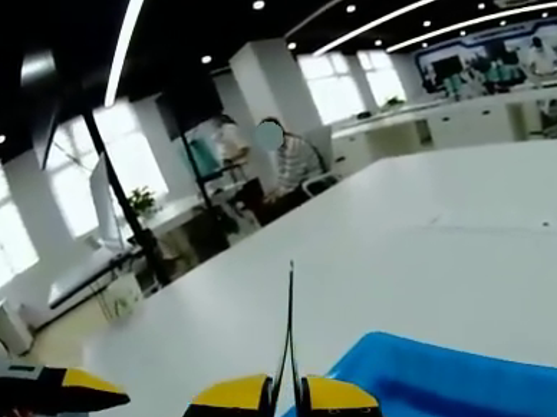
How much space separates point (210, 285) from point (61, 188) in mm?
3964

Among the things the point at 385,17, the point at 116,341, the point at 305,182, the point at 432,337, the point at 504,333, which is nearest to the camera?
the point at 504,333

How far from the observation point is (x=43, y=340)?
2.594 m

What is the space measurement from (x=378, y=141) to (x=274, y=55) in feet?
6.826

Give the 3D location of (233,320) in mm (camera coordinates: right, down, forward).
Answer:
(-67, 163, 418)

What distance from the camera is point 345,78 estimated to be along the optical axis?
17.726 ft

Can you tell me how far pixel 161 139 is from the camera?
4.192 m

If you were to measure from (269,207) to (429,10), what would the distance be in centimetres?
487.3

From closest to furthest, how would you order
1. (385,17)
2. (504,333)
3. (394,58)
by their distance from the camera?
(504,333), (385,17), (394,58)

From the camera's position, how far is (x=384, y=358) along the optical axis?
208 mm

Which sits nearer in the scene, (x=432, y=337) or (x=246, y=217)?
(x=432, y=337)

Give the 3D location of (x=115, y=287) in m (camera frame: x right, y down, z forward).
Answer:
(-0.335, 0.157, 0.543)

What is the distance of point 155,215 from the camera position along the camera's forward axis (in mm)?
2649

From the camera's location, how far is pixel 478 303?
255 millimetres

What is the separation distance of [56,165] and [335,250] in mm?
4251

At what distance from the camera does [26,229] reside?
9.901 feet

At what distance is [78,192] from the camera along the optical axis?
3477 mm

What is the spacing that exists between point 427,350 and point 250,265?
453 millimetres

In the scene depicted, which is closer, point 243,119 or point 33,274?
point 33,274

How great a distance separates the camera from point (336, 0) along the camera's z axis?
3.324 m

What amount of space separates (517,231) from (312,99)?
4362mm

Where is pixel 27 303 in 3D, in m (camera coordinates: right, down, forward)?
(-3.421, 1.207, 2.922)

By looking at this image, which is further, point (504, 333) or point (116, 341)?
point (116, 341)
